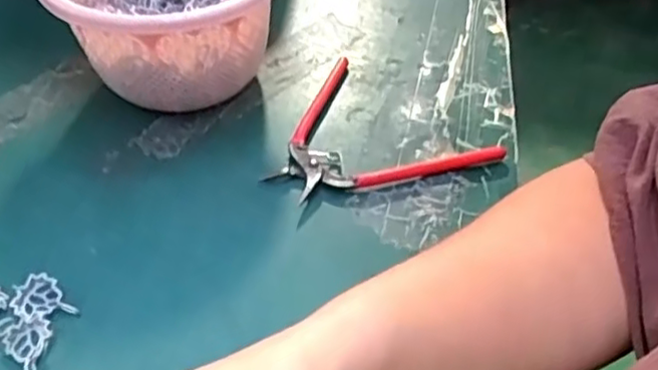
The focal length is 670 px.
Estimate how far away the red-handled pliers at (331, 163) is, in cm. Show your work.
Edges: (334, 64), (503, 160)
Physical span across the line of sight ≈ 12.5 cm
Span in pixels = √((503 - 334)² + (160 - 64)²) = 194 px
Distance from the camera = focal length · physical span / span in pixels = 670 · 12.5 / 194 = 43.2 cm
